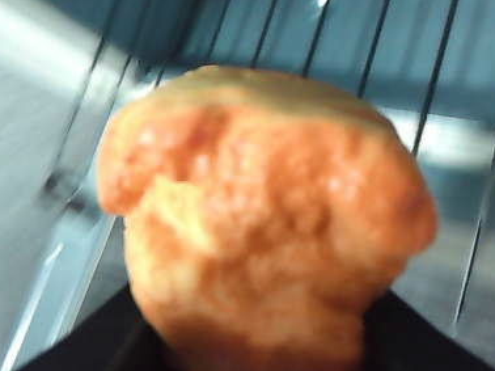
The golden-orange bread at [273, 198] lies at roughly 7.9 cm from the camera.
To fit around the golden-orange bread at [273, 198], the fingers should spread 4.6 cm.
